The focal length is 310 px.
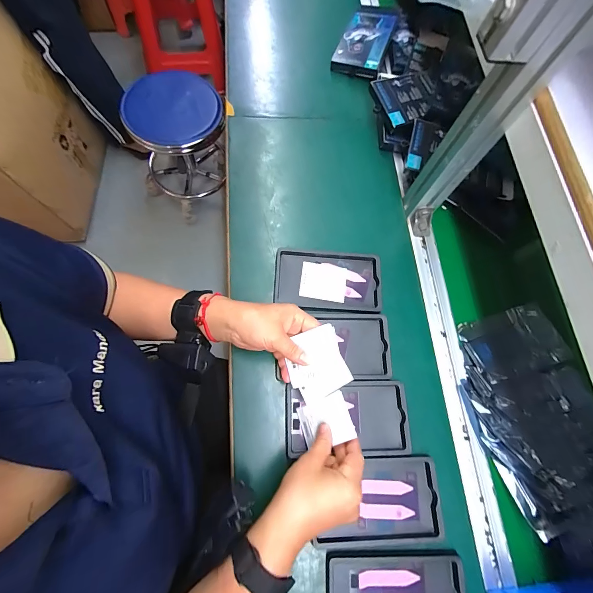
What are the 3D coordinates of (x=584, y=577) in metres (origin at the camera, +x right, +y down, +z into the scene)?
(0.355, 0.346, 0.375)

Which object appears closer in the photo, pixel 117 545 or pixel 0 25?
pixel 117 545

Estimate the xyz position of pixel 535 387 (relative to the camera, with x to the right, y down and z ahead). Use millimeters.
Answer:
(331, 126, 425)

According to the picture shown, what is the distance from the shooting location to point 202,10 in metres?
1.157

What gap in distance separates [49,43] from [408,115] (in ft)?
3.492

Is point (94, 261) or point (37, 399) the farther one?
point (94, 261)

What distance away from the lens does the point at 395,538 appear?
0.364 metres

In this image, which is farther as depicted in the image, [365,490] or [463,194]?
[463,194]

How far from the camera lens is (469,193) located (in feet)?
1.650

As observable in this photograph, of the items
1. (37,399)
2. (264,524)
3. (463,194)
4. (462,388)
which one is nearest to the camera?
(37,399)

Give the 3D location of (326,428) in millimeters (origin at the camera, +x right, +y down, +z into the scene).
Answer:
(36, 158, 366)

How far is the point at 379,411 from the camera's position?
453mm

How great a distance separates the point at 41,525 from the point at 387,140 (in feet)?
2.026

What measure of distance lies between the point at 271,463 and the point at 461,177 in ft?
1.499

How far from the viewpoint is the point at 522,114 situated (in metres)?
0.333

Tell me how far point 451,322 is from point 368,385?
169 millimetres

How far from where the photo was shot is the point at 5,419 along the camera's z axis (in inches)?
6.55

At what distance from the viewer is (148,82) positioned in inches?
38.05

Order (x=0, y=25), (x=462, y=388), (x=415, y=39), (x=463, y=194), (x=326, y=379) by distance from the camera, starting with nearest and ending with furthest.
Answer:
(x=326, y=379) → (x=462, y=388) → (x=463, y=194) → (x=415, y=39) → (x=0, y=25)

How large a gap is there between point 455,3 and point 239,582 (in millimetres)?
606

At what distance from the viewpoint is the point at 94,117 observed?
1110mm

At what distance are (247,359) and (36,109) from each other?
3.513ft

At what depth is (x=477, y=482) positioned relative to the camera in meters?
0.410
